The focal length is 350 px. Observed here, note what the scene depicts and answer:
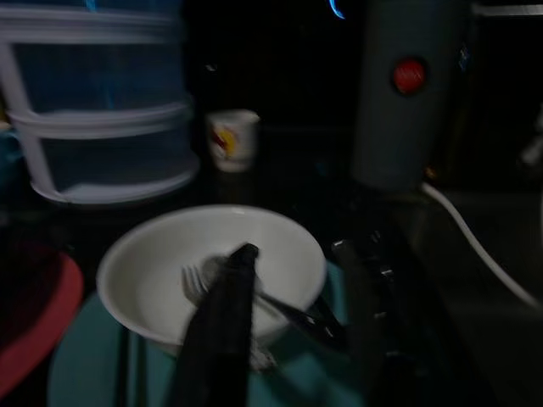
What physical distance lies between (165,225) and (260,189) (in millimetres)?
212

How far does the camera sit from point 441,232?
0.453m

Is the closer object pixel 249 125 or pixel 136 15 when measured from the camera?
pixel 136 15

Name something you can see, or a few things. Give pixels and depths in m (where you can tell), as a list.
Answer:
- white bowl [213,264]
- grey dispenser [407,85]: 0.421 m

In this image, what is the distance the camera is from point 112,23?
1.188 ft

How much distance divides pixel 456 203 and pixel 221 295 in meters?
0.521

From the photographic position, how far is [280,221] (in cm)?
30.0

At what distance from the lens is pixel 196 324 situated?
0.078 metres

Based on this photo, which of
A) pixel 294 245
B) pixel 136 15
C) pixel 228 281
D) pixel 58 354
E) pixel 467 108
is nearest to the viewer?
pixel 228 281

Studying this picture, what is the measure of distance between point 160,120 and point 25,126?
15.2 centimetres

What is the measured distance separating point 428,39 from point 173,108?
320mm

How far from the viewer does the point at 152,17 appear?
1.270 feet

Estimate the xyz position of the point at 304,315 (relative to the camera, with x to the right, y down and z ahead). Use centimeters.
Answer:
(1.8, 6.5, 20.2)

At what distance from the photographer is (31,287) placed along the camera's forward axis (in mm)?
284

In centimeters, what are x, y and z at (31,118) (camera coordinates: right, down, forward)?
(-27.5, -9.8, 38.8)

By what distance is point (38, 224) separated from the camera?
399mm

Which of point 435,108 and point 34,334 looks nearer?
point 34,334

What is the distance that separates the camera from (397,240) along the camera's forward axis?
0.384 meters
